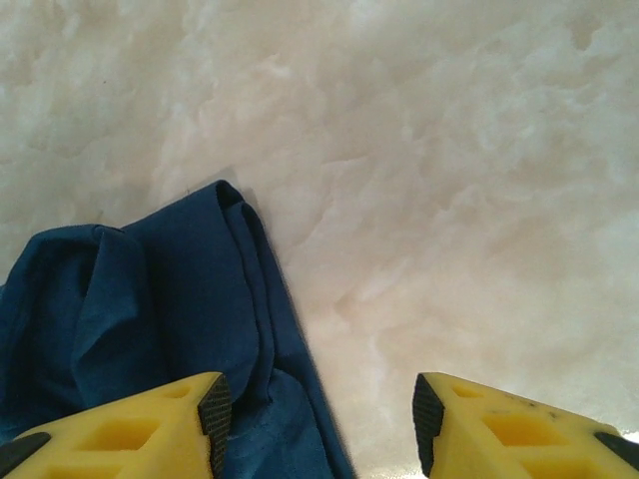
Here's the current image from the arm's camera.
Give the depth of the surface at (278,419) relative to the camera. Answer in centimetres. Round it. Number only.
18
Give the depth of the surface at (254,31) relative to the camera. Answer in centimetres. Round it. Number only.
21
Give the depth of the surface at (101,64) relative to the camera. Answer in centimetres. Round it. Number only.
25
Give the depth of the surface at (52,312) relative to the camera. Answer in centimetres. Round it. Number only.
20
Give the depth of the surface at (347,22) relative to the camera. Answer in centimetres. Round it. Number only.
19
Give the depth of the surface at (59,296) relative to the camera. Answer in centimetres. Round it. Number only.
20
